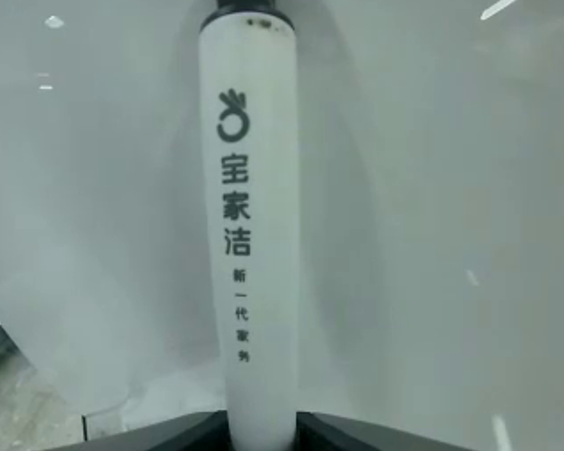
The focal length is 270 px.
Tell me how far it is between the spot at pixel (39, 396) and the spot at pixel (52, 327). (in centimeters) Just about 39.4 cm.
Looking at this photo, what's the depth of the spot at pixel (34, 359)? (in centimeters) Depth: 26.0 cm.
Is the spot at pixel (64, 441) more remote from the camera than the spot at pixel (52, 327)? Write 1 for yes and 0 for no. 1
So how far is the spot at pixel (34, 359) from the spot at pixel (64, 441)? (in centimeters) Estimated: 21.1 cm.
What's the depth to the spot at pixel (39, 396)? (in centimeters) I'd say 38.8 cm.
